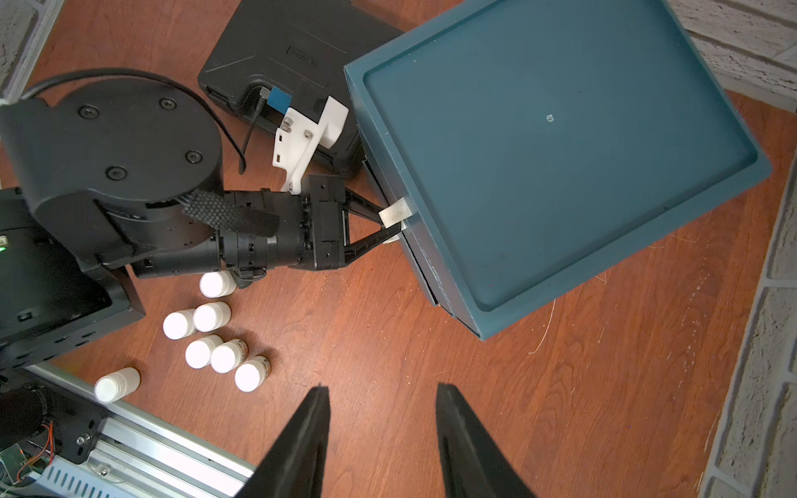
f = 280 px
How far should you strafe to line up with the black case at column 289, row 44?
Left by 12.9 cm
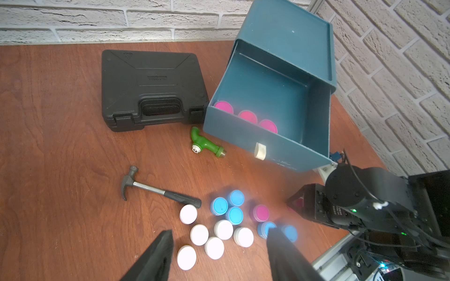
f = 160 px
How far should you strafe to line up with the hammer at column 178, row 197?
Left by 9.2 cm
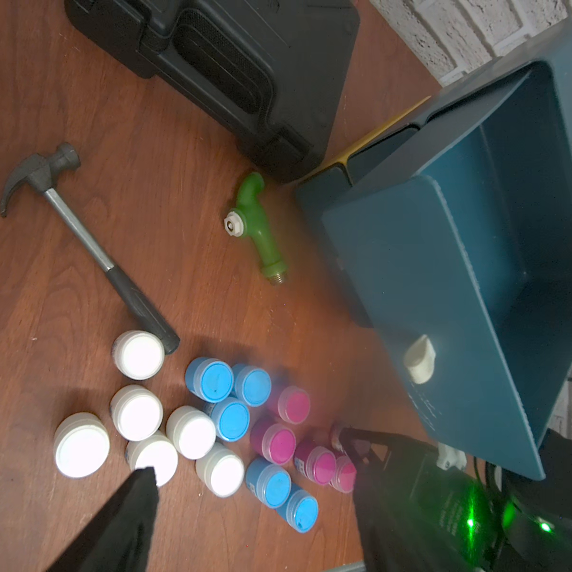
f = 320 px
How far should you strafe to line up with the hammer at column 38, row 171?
Left by 15.4 cm
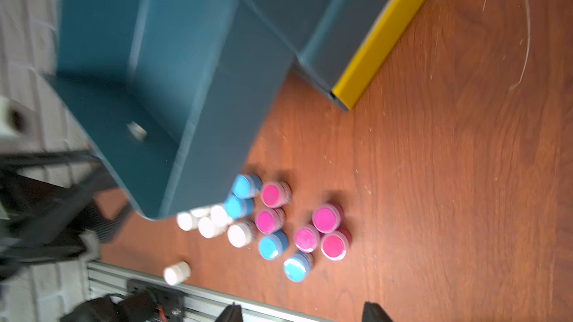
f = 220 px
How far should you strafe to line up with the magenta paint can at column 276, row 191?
Left by 4.4 cm
